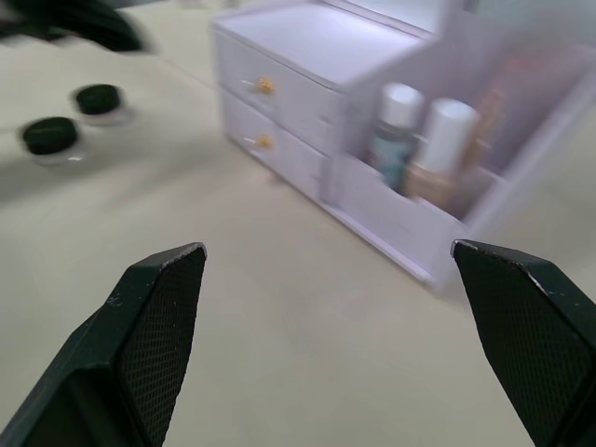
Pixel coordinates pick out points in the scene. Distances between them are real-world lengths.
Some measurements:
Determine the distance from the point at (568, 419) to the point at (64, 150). roughly 41.6 cm
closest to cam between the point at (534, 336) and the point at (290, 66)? the point at (534, 336)
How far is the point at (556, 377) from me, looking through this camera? roughly 6.3 cm
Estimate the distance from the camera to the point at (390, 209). roughly 27.0 cm
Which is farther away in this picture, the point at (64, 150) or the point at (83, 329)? the point at (64, 150)
